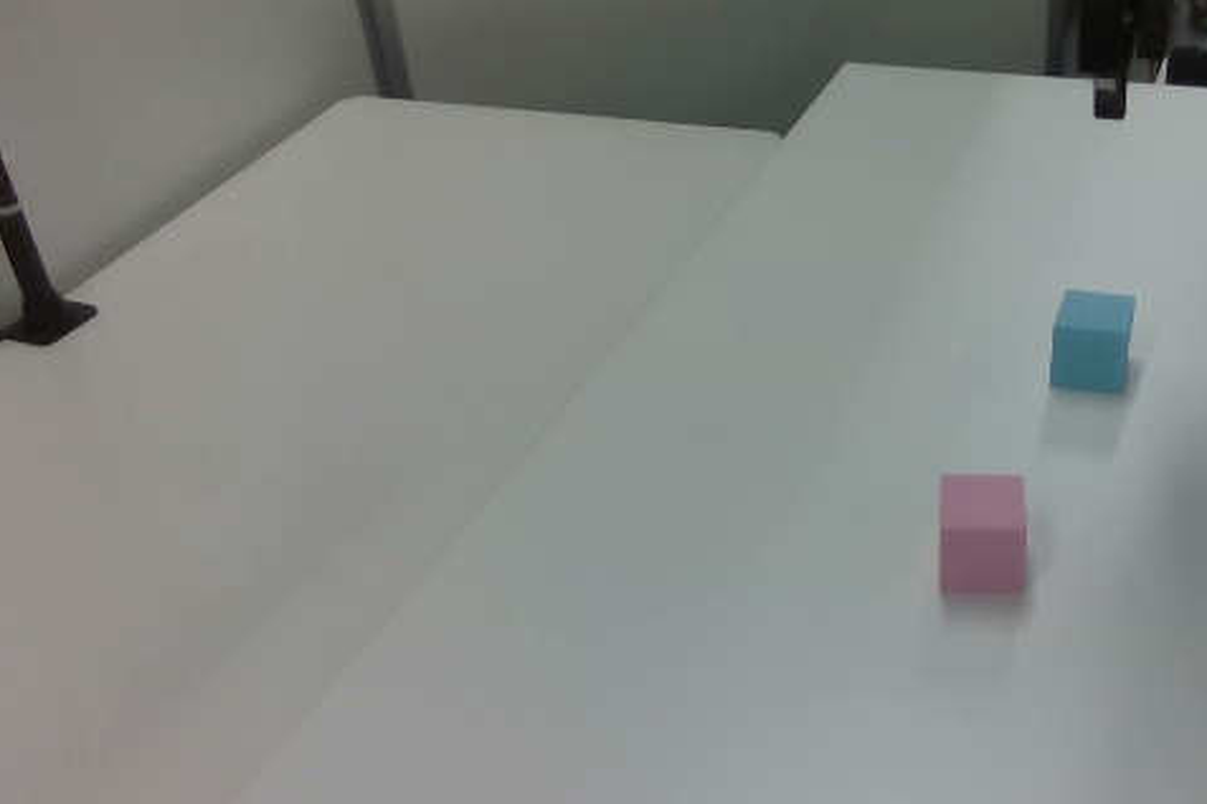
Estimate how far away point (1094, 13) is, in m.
1.027
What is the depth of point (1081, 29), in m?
1.037
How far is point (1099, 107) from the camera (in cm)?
108.5
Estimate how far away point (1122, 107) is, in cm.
108.4
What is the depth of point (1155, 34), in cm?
113.8
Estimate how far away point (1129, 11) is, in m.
1.056
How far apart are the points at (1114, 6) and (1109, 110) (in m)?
0.085
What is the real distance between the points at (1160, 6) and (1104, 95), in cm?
10.3
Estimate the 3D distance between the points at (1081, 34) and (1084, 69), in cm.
2.4
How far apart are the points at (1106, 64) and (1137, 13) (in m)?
0.045
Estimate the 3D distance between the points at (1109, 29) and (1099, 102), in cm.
6.6
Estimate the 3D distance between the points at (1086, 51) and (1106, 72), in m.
0.020
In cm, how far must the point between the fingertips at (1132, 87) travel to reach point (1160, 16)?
5.6
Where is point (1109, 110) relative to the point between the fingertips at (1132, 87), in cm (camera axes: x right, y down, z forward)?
-2.7, 2.7, -4.3
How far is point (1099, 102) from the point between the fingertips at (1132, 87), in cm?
5.9
